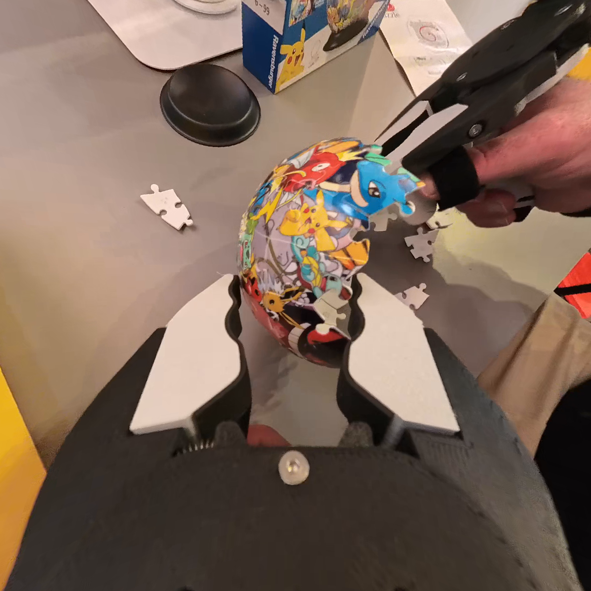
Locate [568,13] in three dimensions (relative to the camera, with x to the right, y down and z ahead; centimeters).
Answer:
(12.9, -13.3, 11.7)

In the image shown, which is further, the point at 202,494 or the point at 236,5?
the point at 236,5

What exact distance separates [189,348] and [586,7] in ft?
0.744

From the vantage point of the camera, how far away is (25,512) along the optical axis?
0.123 meters

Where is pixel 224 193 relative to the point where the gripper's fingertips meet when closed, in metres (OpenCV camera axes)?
(-0.063, -0.080, 0.076)

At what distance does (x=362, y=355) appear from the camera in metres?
0.078

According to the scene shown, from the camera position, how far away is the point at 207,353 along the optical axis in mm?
79

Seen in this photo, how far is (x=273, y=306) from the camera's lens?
109mm

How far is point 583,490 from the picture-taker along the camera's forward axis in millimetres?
185

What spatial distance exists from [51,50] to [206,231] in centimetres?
21.5

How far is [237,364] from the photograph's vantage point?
75mm

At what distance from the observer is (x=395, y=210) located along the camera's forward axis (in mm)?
254

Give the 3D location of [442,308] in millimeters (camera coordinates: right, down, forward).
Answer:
(140, 13, 236)

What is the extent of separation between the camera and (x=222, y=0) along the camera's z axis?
26.3 cm

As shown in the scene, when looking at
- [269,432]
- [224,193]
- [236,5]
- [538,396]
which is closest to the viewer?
[269,432]

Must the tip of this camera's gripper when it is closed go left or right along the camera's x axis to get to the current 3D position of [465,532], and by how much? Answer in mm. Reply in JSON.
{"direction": "right", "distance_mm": 28}

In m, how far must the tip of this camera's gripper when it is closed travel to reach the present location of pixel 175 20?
0.314

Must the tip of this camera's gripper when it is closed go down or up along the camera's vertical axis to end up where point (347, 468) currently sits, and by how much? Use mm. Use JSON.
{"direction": "down", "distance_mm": 44}

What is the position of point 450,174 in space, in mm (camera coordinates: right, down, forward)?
(96, -75, 153)

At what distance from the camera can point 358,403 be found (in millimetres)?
69

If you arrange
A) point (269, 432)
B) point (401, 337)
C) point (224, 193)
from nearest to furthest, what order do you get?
point (401, 337), point (269, 432), point (224, 193)

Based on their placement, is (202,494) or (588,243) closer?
(202,494)

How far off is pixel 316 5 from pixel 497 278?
305 mm

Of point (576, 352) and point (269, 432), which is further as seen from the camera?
point (576, 352)

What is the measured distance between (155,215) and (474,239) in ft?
1.025

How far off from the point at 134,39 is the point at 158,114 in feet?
0.276

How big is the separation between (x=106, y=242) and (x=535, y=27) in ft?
0.959
